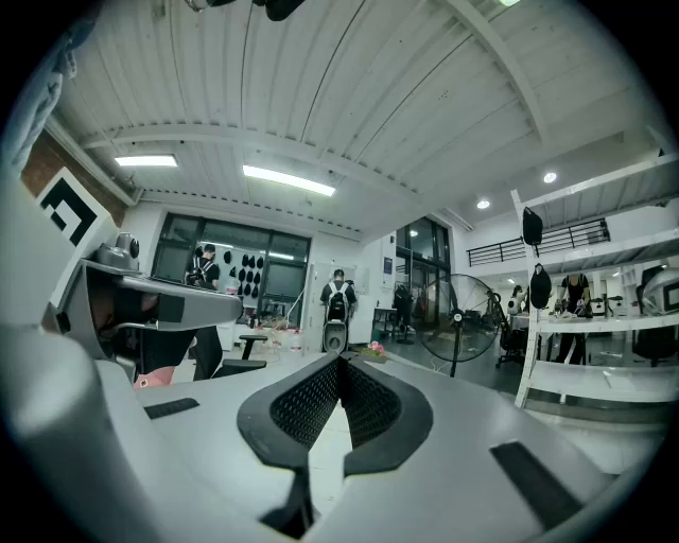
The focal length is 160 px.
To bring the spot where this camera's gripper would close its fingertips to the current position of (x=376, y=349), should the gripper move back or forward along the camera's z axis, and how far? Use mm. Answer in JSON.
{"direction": "forward", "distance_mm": 712}

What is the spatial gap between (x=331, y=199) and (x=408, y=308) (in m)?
3.233

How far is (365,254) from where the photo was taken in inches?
161.96

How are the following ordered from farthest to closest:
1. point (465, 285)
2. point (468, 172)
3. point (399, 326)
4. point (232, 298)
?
point (399, 326) → point (468, 172) → point (465, 285) → point (232, 298)

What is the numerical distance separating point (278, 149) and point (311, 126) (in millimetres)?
450

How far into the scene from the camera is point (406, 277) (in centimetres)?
489.4

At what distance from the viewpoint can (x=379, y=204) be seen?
2.766 meters

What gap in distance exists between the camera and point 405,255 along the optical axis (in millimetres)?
5051

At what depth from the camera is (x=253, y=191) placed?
2587mm

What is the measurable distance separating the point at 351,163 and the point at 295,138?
0.772 metres

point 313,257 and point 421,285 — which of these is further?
point 421,285

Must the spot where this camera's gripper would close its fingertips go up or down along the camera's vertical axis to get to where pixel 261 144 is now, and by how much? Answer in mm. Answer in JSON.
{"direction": "up", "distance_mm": 1541}

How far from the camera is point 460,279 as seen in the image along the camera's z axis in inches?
50.10

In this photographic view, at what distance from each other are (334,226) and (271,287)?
2.058m

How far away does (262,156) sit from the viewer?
1.787 metres

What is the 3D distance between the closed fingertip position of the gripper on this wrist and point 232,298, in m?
0.094

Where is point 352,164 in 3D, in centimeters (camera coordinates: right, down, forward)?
(16.3, -144.8, 186.2)

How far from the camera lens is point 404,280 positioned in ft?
15.816

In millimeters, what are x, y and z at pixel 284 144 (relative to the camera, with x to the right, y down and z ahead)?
(-648, -1527, 1519)

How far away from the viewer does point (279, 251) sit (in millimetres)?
3598

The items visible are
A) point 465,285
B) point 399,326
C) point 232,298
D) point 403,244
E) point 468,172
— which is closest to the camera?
point 232,298

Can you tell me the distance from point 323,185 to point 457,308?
6.600 ft

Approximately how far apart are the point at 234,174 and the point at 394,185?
2538 mm

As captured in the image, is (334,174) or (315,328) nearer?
(334,174)

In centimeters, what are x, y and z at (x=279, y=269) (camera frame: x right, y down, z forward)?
(-138.6, -12.0, 353.2)

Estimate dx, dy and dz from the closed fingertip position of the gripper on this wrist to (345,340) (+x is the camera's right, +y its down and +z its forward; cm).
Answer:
(7.9, 89.1, 210.1)

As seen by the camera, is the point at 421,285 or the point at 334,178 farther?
the point at 421,285
